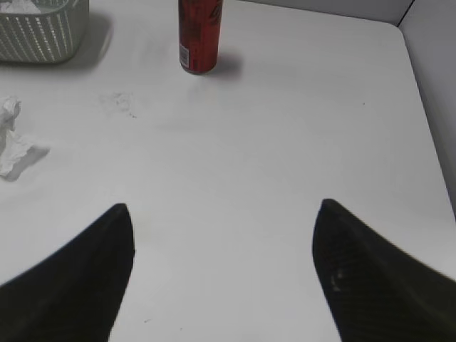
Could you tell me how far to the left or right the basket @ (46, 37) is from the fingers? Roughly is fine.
22 cm left
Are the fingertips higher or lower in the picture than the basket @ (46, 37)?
lower
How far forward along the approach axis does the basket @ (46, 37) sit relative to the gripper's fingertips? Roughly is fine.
37 cm
